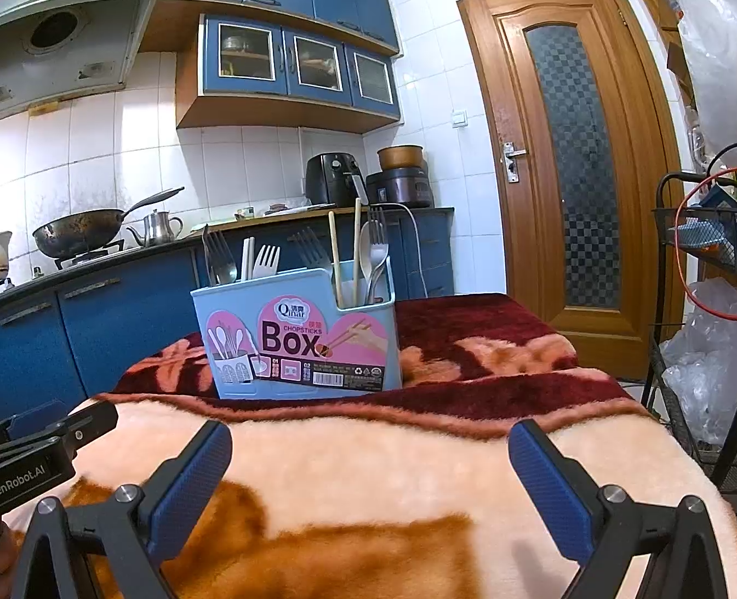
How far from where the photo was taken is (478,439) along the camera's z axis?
0.194 metres

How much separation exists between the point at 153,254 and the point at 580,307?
1543mm

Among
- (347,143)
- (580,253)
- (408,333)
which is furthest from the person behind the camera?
(347,143)

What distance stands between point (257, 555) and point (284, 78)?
145.2 centimetres

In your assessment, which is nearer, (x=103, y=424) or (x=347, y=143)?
(x=103, y=424)

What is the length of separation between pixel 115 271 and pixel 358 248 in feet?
2.169

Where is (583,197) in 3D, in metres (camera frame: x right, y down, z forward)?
(0.875, -0.435, 1.128)

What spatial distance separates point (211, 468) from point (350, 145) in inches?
76.76

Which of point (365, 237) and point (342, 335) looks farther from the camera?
point (365, 237)

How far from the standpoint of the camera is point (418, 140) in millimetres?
1631

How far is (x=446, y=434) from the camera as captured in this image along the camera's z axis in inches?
8.07

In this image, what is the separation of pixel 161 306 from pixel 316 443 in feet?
2.301

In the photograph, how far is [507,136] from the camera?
123.7 cm

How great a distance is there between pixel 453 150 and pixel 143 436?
1668mm

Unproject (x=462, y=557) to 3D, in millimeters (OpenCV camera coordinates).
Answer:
(41, 111, 110)

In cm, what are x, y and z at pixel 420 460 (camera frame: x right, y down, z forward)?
(3.1, 9.6, 18.4)

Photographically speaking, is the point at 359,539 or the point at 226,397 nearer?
the point at 359,539

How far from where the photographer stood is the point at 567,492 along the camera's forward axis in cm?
6.3

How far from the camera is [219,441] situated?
96 millimetres

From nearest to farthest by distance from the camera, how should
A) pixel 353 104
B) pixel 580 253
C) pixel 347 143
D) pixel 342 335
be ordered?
pixel 342 335 < pixel 580 253 < pixel 353 104 < pixel 347 143

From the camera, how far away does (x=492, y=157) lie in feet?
4.564

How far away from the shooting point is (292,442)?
218mm

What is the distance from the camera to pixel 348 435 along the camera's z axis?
8.66 inches
